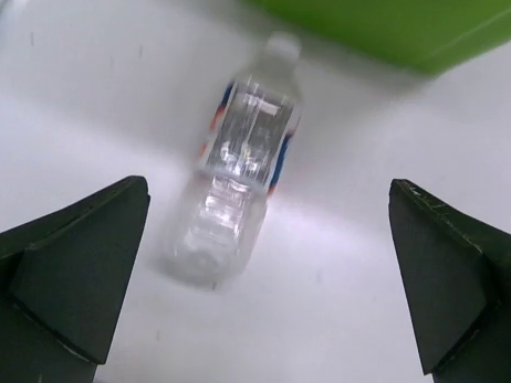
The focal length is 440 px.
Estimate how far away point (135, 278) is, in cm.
35.2
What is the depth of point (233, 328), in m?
0.359
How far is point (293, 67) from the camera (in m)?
0.367
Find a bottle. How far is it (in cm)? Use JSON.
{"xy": [221, 206], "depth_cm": 31.8}
